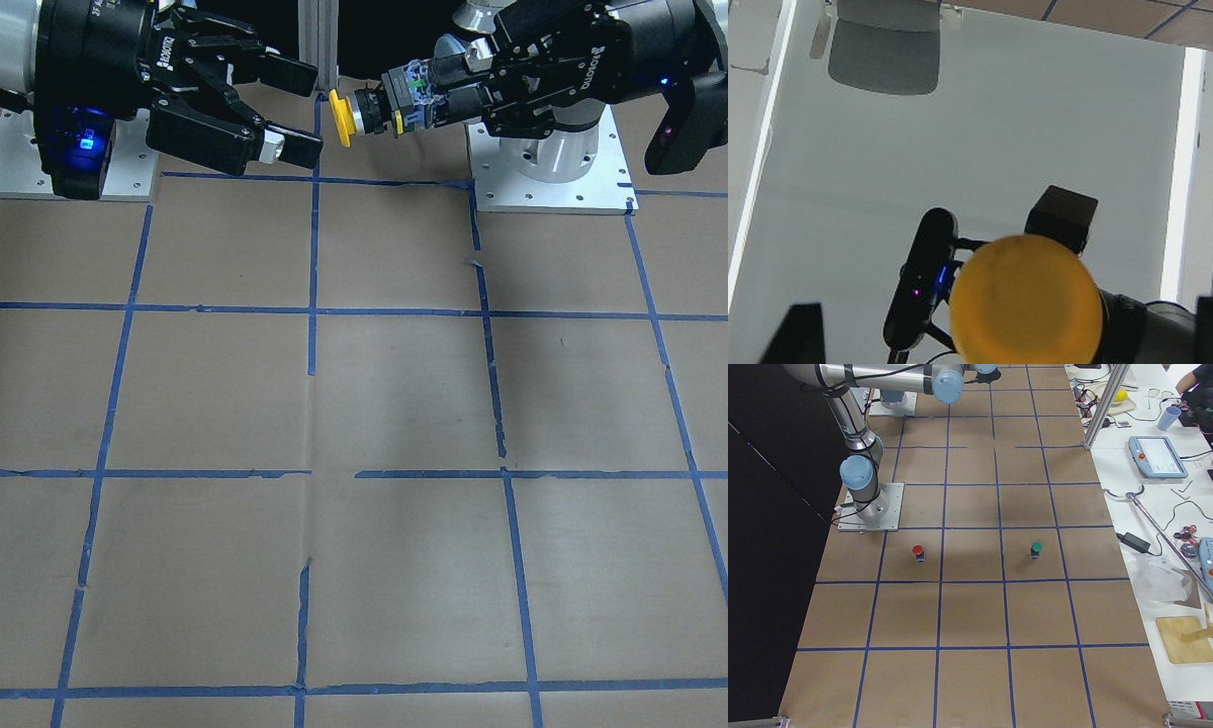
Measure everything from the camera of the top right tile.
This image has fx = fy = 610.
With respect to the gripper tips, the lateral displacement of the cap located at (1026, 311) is 1.1 centimetres right.
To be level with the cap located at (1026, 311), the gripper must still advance 5.3 centimetres.
